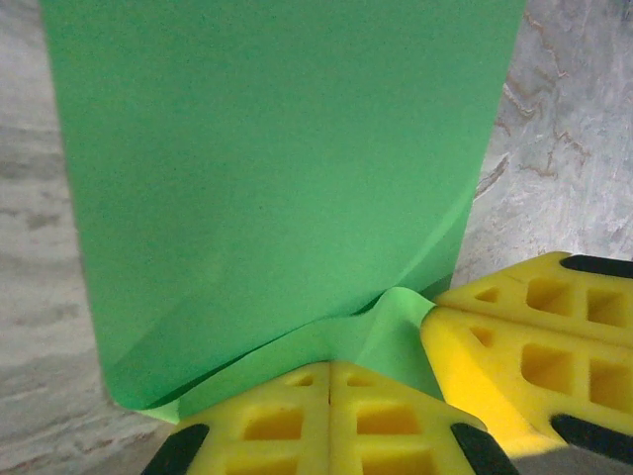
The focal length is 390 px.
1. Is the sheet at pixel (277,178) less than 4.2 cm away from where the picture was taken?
No.
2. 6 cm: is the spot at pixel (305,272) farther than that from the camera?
Yes.
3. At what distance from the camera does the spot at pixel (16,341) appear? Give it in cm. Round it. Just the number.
5
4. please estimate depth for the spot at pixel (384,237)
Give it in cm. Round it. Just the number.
9
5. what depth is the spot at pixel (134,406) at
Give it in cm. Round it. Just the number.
6
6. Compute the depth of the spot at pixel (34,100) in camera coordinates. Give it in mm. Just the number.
40
